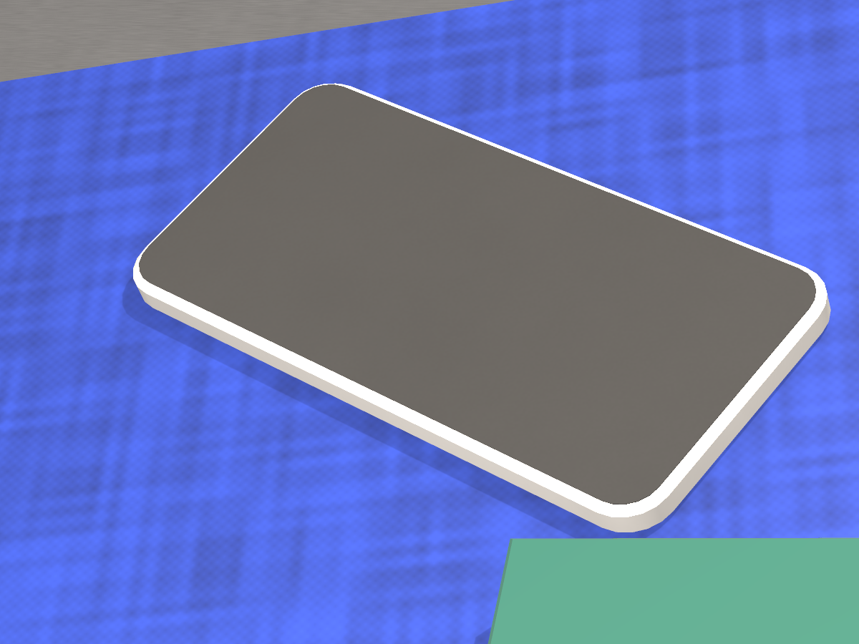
Input: Distance from camera to the phone seen at 487,302: does it exceed 120 centimetres? (Y/N)
Output: N
Input: Is point 646,367 at less than 29 centimetres from the camera? (Y/N)
Output: N
Input: Camera distance of point 28,525?
Output: 59.9 centimetres
Input: How far is point 562,499 from me, looking through this camera?
Output: 55.9 centimetres
Input: Say how far point 299,335 is from the phone seen at 487,302.
Output: 4.2 centimetres
